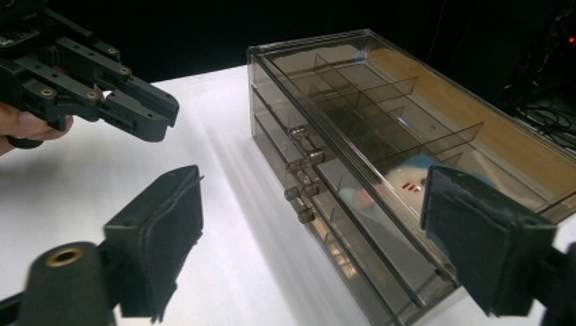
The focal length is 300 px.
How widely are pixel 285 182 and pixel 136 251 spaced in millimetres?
217

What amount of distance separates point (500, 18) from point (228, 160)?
4.924 ft

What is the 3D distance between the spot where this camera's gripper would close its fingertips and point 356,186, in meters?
0.07

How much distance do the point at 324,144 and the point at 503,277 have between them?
134 millimetres

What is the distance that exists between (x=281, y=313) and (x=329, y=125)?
13.5 centimetres

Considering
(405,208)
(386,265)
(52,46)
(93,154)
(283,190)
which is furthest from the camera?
(93,154)

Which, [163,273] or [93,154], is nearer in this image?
[163,273]

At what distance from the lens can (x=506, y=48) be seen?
4.186 ft

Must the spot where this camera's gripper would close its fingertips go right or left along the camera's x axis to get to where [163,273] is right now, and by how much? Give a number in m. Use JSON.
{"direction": "left", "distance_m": 0.038}

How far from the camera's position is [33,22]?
8.02 inches

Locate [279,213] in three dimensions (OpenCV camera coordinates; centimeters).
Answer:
(-0.7, 4.6, 26.6)

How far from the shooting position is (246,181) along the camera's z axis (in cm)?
29.1

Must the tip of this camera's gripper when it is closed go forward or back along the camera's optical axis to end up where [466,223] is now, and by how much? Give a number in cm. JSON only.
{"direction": "back", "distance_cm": 3.7}

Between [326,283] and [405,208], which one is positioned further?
[326,283]

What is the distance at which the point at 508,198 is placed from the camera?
71 mm

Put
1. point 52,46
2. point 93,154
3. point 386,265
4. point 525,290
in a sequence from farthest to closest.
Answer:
point 93,154 > point 52,46 > point 386,265 > point 525,290

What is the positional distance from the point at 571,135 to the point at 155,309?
76.70 inches

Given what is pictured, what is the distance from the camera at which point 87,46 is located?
0.22 metres

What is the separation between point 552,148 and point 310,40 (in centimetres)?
20.1

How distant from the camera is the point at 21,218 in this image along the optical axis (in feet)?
0.83

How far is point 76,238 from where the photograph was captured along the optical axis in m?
0.24

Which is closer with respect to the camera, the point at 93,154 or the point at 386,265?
the point at 386,265

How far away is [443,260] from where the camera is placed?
0.415 feet

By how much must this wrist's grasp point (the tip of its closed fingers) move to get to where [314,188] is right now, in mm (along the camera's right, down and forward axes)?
(11, 12, 104)

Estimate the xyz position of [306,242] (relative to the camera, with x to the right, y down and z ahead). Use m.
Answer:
(0.016, 0.067, 0.247)

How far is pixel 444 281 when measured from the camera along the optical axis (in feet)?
0.41

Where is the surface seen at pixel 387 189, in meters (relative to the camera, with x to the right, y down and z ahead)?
(0.052, 0.014, 0.152)
